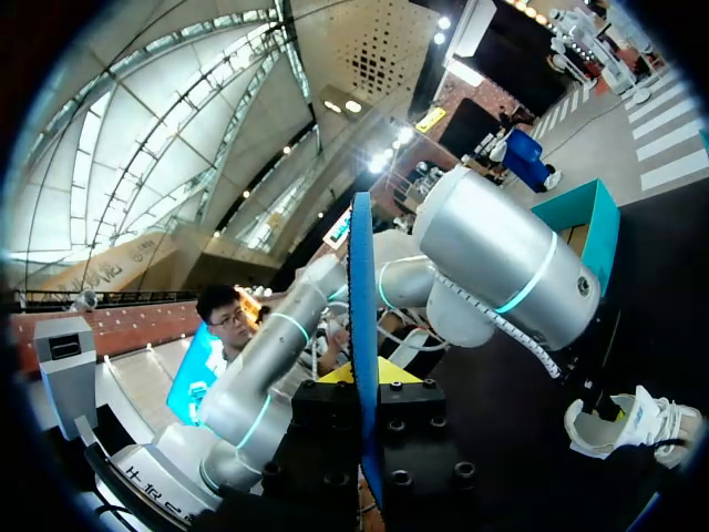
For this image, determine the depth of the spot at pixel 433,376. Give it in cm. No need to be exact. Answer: 85 centimeters
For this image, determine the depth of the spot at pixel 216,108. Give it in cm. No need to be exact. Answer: 317 centimeters
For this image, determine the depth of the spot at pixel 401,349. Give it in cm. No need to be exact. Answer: 142 centimeters
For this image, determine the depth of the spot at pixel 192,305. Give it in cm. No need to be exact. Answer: 339 centimeters
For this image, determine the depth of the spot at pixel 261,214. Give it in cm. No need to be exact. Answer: 602 centimeters
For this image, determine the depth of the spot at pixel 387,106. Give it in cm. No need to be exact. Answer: 535 centimeters
